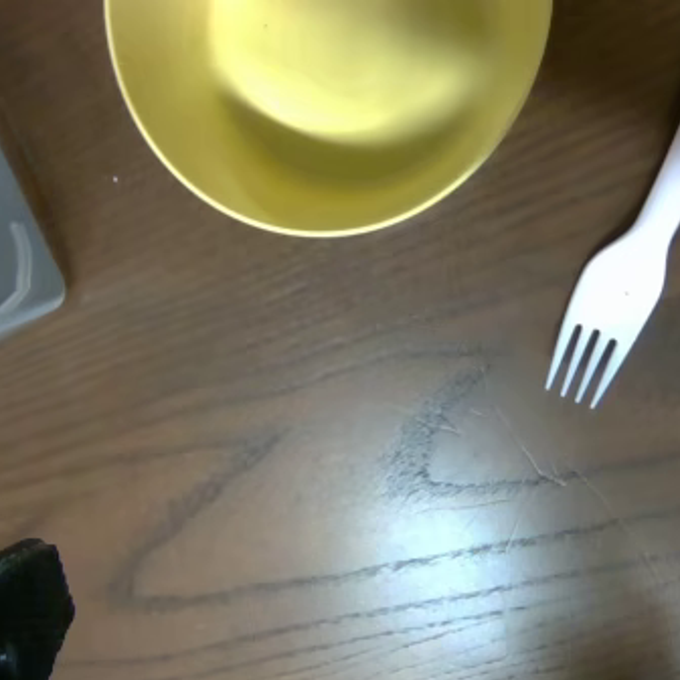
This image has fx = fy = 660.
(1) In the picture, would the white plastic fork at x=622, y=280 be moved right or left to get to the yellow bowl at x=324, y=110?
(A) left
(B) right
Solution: A
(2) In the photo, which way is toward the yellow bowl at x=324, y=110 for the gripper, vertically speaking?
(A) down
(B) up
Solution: B
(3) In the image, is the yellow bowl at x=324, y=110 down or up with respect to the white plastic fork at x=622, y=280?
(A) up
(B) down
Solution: A
